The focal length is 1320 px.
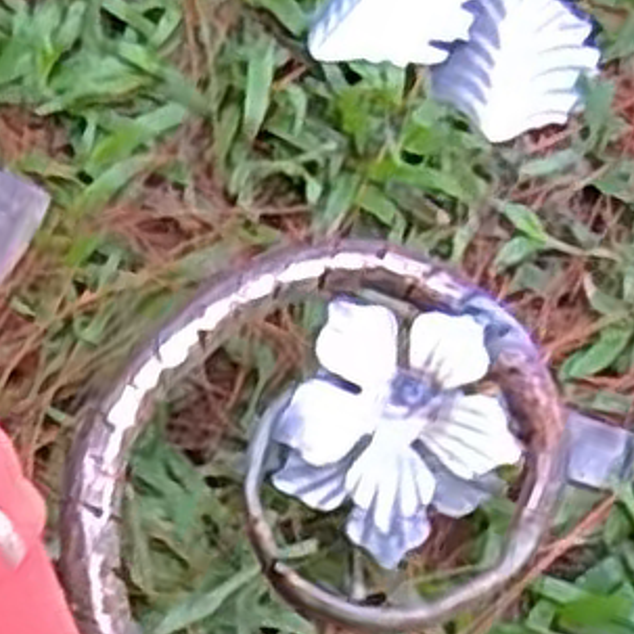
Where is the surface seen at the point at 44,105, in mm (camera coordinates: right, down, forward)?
(-131, -102, 627)

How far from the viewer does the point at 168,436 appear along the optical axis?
55.4 cm

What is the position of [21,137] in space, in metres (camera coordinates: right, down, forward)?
(-0.142, -0.087, 0.628)

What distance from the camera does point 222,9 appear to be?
2.110 ft

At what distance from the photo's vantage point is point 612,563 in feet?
1.751

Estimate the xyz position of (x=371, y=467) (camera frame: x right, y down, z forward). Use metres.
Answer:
(0.019, 0.052, 0.458)

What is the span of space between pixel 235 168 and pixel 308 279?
0.434 ft

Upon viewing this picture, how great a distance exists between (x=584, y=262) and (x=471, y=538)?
0.446 ft

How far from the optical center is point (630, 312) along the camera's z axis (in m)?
0.578

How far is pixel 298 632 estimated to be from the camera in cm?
51.4

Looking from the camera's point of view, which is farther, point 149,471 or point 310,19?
point 310,19

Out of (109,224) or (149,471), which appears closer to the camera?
(149,471)

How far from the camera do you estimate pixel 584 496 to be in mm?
550

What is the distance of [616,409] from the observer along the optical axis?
22.19 inches

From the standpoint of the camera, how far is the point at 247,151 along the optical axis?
0.611 m

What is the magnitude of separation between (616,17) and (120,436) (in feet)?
1.128

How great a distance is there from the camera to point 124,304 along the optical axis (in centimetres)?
58.2

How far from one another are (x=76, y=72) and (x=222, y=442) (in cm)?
20.3

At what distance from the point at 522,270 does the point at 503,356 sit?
0.391ft

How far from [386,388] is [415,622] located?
0.080 meters
